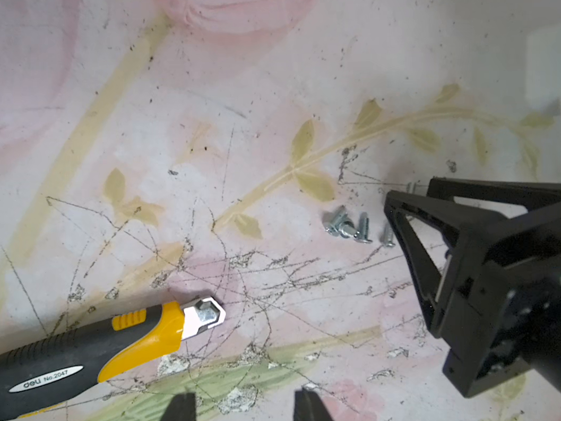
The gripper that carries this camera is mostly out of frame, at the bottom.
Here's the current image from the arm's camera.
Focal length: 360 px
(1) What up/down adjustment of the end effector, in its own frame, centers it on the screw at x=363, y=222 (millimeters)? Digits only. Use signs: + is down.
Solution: +24
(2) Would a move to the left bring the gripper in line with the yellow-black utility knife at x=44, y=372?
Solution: Yes
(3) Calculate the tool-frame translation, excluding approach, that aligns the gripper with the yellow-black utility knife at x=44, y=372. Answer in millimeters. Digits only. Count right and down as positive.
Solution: [-109, +73]
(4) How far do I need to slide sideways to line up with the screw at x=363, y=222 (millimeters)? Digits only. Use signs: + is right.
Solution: +78
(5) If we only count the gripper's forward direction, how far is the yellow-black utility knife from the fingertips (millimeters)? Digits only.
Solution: 75
